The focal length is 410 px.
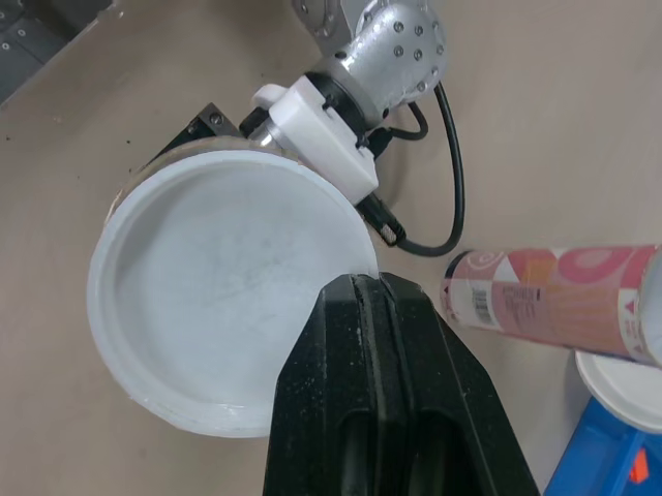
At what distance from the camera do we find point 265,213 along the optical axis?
98mm

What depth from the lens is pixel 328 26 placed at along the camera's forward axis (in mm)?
199

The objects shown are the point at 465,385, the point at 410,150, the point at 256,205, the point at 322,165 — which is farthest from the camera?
the point at 410,150

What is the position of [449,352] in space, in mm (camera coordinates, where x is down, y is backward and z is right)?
(17, -65, 19)

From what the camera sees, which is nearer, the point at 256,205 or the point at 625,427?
the point at 256,205

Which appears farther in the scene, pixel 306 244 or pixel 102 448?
pixel 102 448

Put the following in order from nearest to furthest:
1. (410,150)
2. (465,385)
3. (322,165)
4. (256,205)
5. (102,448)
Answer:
1. (465,385)
2. (256,205)
3. (322,165)
4. (102,448)
5. (410,150)

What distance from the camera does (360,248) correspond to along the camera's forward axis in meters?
0.10

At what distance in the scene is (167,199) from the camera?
8.7 centimetres

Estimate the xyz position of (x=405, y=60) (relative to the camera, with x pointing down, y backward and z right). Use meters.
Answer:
(-0.090, -0.193, 0.035)

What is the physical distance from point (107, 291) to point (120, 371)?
1.8 centimetres

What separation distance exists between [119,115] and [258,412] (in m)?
0.19

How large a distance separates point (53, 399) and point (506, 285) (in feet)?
0.90

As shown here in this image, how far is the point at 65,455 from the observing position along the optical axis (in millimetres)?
214

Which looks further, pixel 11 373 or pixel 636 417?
pixel 636 417

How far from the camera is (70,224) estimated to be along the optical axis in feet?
0.70

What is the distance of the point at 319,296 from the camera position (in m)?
0.08

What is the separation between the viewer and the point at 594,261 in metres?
0.21

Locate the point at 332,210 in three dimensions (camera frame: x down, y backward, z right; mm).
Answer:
(-9, -97, 0)

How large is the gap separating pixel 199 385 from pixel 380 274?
0.175ft

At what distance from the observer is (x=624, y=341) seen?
0.652ft

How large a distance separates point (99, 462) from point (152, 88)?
0.21 meters

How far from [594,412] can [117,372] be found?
436mm
